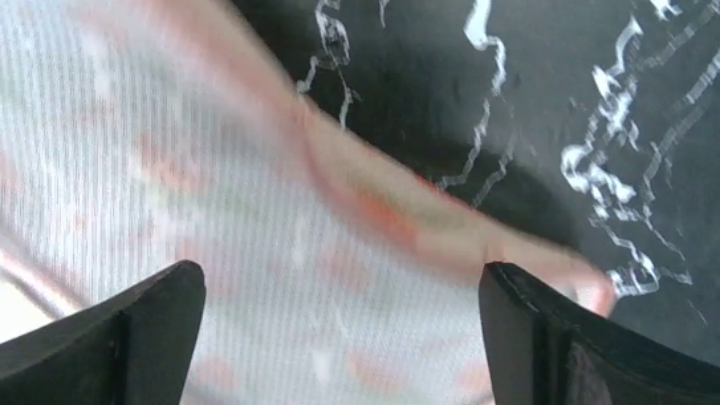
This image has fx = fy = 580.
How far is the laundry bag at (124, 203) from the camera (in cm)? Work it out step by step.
Physical size ≈ 12.6 cm
Edge pixels: (42, 308), (255, 38)
Apparent size = sqrt((255 - 42)^2 + (308 - 38)^2) = 344 px
Distance = focal length * physical size / apparent size = 580 * 12.6 / 344 = 21.2 cm
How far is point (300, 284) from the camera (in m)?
0.23
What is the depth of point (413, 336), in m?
0.24
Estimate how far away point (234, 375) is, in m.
0.24
